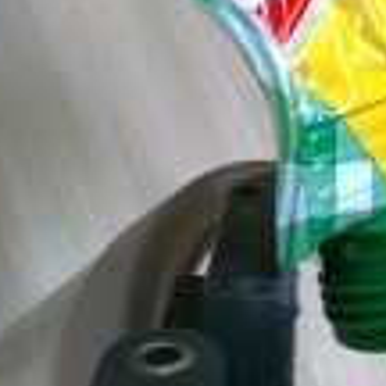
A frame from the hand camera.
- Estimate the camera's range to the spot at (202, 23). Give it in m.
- 0.294 meters.
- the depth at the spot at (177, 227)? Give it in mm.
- 99 millimeters.
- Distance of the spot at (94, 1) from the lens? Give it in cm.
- 26.5 centimeters.
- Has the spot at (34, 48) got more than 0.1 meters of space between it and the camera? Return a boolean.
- True
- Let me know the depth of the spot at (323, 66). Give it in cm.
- 7.8 centimeters.
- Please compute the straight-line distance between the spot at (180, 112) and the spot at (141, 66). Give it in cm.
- 2.0 centimeters.
